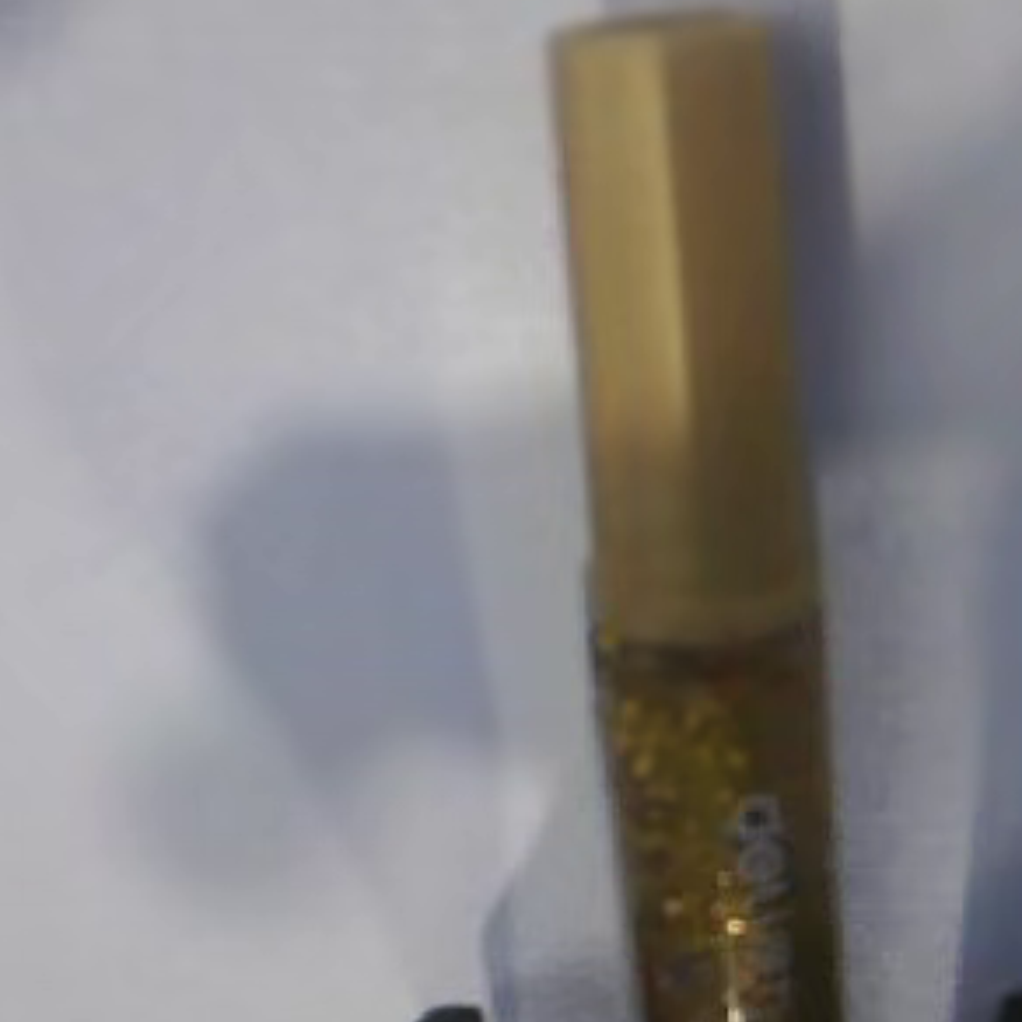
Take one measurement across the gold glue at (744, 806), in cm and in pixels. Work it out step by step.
True span ≈ 1.3 cm
Edge pixels: (617, 815), (830, 801)
Span in the image = √((830 − 617)² + (815 − 801)²) = 213 px
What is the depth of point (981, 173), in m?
0.10
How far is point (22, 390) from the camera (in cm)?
10.9
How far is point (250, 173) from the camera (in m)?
0.10
